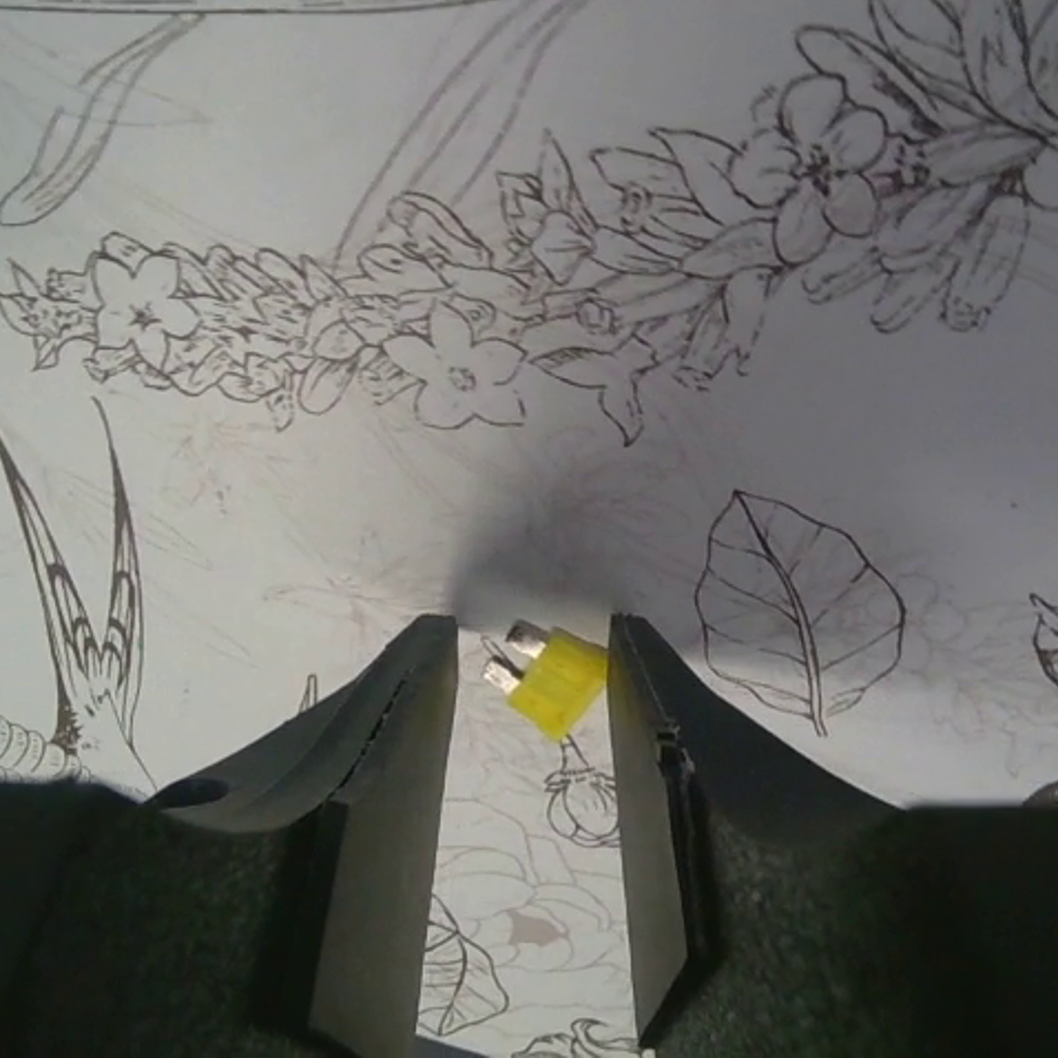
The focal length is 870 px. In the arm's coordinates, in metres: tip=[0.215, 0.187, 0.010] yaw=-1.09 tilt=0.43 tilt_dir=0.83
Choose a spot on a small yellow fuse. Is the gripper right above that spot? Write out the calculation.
Small yellow fuse: pixel (565, 676)
Going straight down, the gripper lands at: (513, 618)
Error right in the image ≈ 0.009 m
Error up in the image ≈ -0.010 m
Image right, in the arm's axes = (cos(yaw), sin(yaw)) = (cos(-1.09), sin(-1.09)) = (0.462, -0.887)
Image up, in the arm's axes = (-sin(yaw), cos(yaw)) = (0.887, 0.462)
Move = error right × image right + error up × image up = 0.009 × (0.462, -0.887) + (-0.010) × (0.887, 0.462) = (-0.005, -0.013) m
Goal = tip + move = (0.215, 0.187) + (-0.005, -0.013) = (0.210, 0.174) m
Distance to move = √((-0.005)² + (-0.013)²) = 0.014 m
Lined up (within 0.02 m)? 0.014 < 0.02, so yes
